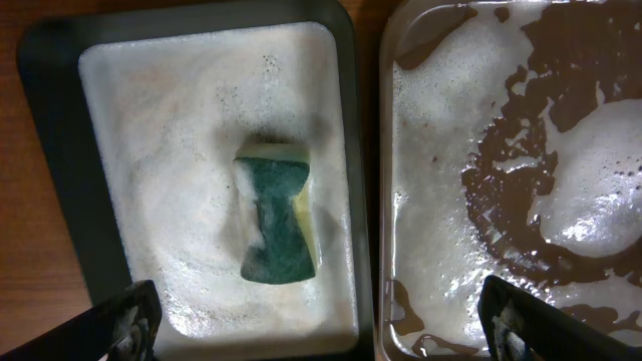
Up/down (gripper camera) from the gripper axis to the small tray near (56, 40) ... up
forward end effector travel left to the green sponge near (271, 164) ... 4.6 in
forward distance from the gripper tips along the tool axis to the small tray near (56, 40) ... 5.5 in
